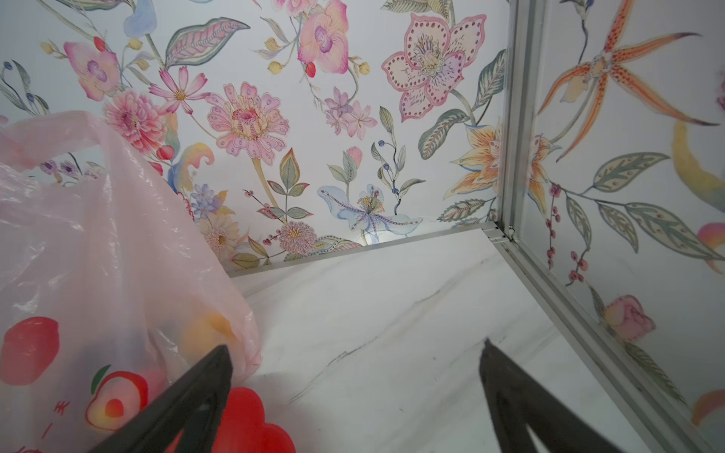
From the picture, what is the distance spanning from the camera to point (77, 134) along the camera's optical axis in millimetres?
300

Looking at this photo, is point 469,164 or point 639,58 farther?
point 469,164

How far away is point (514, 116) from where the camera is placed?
0.45 meters

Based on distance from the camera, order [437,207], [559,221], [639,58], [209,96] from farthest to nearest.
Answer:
[437,207] → [209,96] → [559,221] → [639,58]

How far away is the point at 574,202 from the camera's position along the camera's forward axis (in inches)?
14.80

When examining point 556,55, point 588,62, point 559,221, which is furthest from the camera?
point 559,221

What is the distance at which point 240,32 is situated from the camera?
42.0cm

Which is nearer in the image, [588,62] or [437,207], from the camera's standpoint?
[588,62]

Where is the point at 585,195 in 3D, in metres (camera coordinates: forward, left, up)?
(0.355, -0.324, 0.029)

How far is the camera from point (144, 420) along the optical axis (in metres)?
0.06

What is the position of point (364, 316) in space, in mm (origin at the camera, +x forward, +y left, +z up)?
(414, -16, -150)

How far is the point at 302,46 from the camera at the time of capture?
1.408 ft

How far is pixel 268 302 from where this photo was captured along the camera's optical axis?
491mm

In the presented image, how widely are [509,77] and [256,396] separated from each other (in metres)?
0.58

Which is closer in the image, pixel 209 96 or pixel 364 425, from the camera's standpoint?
pixel 364 425

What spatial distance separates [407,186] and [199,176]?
443mm

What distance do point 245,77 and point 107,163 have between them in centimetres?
24.9

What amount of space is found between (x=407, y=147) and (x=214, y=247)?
1.634 feet

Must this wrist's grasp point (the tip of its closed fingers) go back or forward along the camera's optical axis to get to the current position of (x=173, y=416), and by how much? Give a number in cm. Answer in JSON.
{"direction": "back", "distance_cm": 2.8}

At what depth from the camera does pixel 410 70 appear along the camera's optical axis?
1.450 ft

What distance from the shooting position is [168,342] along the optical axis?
0.33m

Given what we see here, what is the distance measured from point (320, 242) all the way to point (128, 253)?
1.170 ft

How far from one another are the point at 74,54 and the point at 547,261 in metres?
0.89

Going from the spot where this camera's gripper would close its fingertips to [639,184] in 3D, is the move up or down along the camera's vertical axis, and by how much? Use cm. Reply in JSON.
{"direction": "up", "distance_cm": 8.5}

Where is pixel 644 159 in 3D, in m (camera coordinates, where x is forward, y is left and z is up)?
(0.273, -0.314, 0.058)

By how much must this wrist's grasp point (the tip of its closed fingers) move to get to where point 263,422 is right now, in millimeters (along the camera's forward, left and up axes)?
(178, 99, -156)

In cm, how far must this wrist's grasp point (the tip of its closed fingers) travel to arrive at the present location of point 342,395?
28.0
